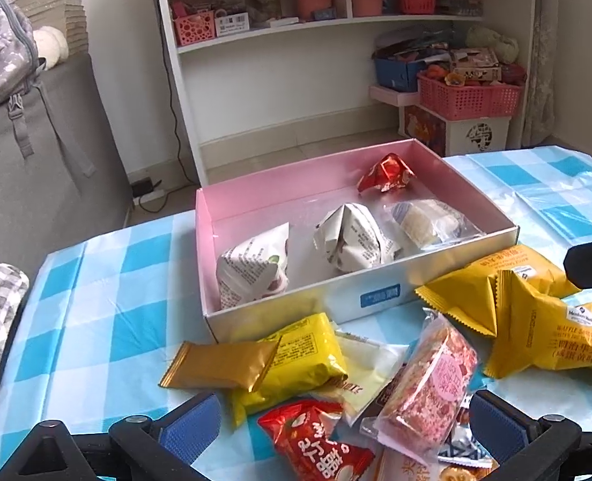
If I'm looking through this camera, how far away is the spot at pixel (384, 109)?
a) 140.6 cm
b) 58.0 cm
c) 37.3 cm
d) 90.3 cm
a) 140.6 cm
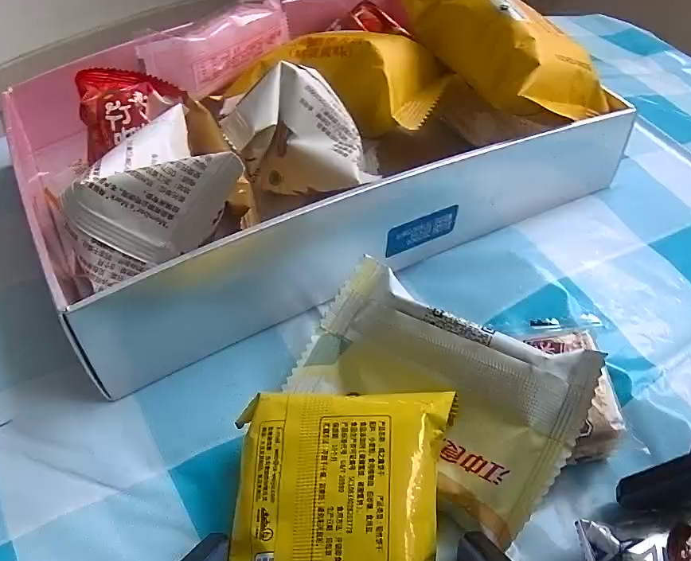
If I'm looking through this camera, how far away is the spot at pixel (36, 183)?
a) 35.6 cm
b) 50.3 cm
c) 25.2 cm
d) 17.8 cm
c) 25.2 cm
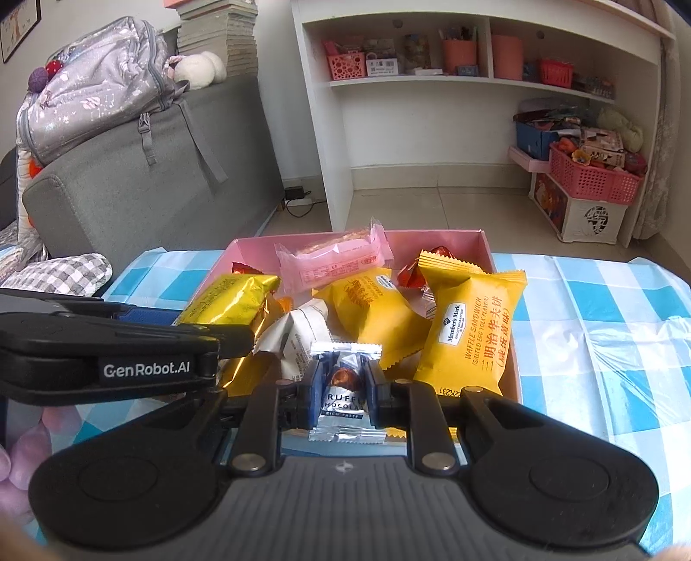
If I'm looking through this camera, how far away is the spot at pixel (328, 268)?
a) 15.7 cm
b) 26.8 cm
b) 26.8 cm
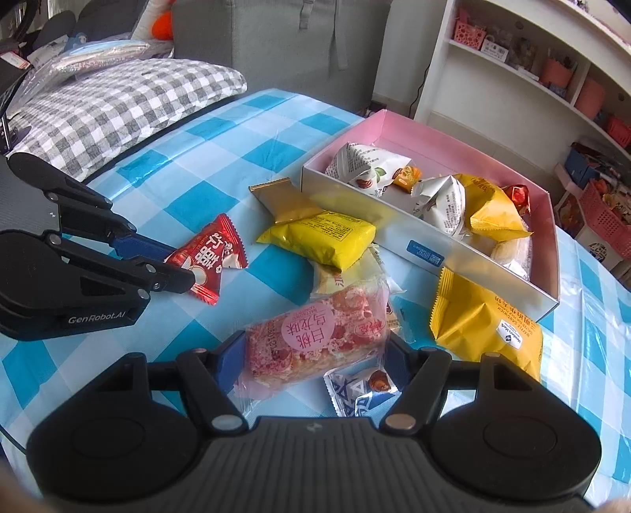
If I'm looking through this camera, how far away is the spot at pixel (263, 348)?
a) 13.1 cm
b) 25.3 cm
a) 13.1 cm
